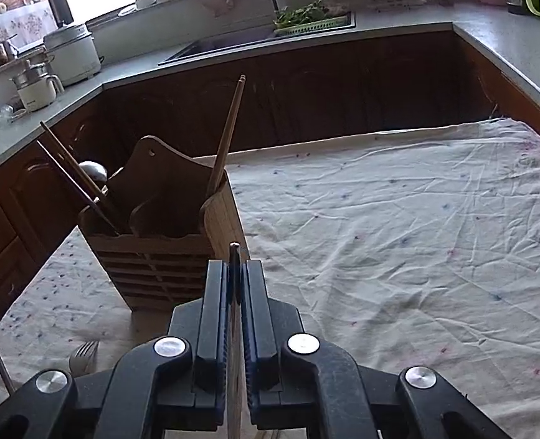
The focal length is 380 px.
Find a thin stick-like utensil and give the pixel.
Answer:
[234,423]

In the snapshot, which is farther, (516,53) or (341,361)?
(516,53)

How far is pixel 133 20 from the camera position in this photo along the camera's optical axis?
5.956 feet

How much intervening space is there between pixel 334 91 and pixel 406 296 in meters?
1.10

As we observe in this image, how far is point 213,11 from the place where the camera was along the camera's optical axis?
1.70m

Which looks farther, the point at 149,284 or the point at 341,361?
the point at 149,284

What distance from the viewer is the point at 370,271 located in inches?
15.94

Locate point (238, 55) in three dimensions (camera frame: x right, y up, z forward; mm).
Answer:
(-108, 590, 1291)

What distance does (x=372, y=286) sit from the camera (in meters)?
0.39

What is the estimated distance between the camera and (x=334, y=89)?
4.298 ft

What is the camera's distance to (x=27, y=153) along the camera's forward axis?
3.670 feet

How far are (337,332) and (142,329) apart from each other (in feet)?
0.69

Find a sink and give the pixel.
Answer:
(253, 37)

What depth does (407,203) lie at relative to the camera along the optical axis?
1.570 feet

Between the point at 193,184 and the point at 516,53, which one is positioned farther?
the point at 516,53

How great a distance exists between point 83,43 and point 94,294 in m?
1.69

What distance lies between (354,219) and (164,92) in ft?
3.96

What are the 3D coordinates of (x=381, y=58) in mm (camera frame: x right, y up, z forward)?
(395, 537, 1198)

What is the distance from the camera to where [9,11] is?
1555 millimetres
